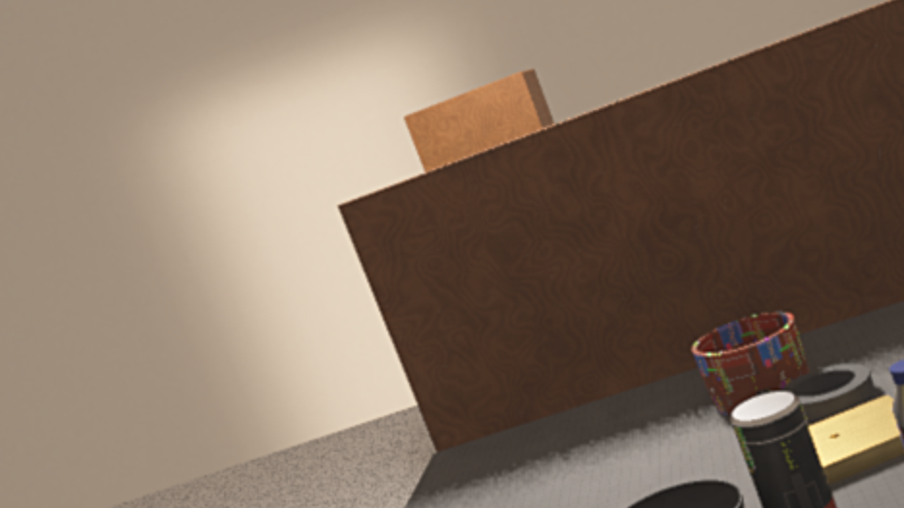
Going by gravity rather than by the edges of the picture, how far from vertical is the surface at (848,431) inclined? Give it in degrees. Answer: 90
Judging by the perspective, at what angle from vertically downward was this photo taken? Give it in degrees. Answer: 83
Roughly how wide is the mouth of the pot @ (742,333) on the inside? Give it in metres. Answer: 0.124
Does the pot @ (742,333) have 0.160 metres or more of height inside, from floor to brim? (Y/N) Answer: N.
